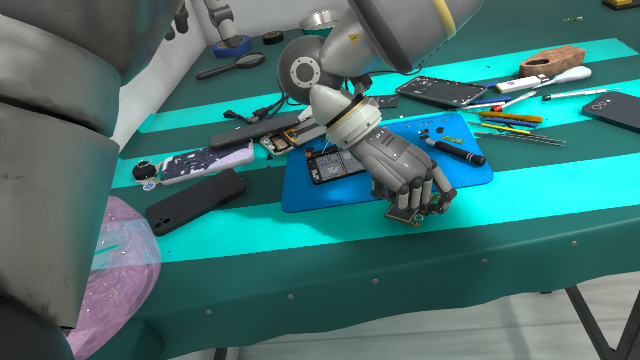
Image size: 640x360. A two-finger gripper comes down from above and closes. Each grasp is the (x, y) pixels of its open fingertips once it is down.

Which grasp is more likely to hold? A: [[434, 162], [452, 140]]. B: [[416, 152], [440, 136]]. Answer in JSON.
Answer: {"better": "A", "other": "off_balance"}

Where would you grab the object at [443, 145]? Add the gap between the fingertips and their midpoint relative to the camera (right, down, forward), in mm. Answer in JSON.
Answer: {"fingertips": [[442, 164], [468, 147]], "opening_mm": 54, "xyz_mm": [195, -35, 598]}

